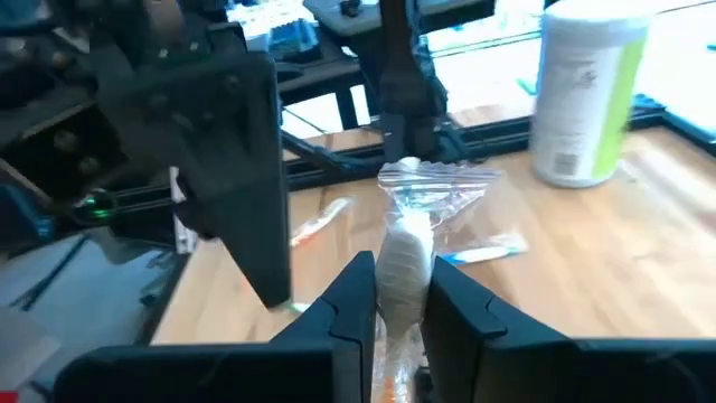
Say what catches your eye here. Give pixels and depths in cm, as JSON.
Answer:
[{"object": "bagged toothbrush", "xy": [411, 240], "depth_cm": 8.4}]

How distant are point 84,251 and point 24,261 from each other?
0.364m

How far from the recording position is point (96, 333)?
4.883 feet

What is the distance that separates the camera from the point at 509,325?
63mm

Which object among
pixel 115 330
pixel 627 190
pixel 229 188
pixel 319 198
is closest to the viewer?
pixel 229 188

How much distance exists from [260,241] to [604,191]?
0.485 metres

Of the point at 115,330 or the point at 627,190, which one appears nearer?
the point at 627,190

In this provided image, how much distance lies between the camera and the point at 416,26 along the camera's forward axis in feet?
1.543

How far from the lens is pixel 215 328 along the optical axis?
40.5 centimetres

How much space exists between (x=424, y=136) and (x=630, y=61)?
26.1 centimetres

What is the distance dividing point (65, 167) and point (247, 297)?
1.032 feet

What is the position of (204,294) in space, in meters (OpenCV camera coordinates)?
(-0.200, 0.117, 0.448)

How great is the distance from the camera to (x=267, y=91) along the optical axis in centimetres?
13.3

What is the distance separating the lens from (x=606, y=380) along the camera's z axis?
0.117 ft

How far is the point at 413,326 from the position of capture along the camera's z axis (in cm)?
9.4

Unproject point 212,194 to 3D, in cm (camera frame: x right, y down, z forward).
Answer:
(-5.4, -0.2, 12.7)

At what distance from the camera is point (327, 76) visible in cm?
85.3

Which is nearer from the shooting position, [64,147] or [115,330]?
[64,147]
